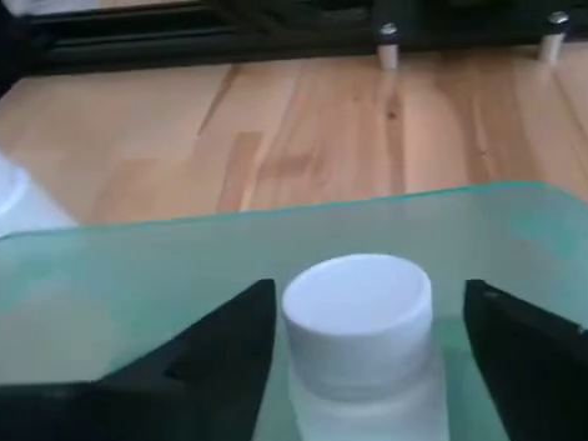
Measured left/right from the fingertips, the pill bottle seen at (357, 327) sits 6 mm to the left.
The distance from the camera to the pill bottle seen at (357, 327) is 88 mm.
